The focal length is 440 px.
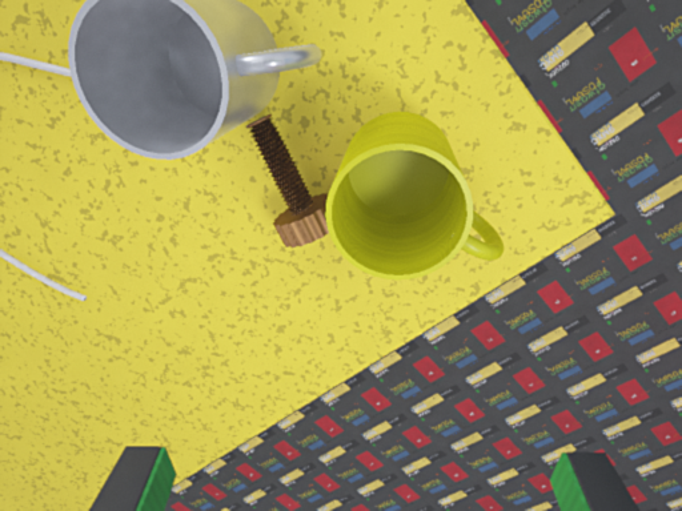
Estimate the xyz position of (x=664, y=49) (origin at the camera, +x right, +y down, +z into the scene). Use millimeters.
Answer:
(683, -435, 936)

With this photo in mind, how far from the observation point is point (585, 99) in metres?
0.996

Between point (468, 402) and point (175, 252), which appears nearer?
point (175, 252)

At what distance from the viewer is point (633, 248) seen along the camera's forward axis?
1141mm

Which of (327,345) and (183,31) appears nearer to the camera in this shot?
(183,31)

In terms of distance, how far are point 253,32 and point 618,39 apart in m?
0.991

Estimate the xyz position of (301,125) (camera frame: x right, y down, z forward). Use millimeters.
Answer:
(-28, -92, 313)

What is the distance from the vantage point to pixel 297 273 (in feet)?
1.212

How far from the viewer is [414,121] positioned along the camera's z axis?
0.273 m

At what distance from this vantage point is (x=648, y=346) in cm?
127.0

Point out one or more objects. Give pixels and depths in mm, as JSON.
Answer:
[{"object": "bolt", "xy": [292, 188], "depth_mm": 301}, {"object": "mug", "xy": [404, 201], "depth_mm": 326}]

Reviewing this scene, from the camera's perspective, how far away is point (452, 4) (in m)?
0.269

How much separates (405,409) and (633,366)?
69.7 cm

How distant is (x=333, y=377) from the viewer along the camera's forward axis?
41.7cm

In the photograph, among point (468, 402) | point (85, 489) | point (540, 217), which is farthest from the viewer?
point (468, 402)

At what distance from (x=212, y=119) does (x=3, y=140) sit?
0.584 ft

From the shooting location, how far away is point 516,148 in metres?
0.303

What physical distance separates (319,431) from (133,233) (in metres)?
1.382
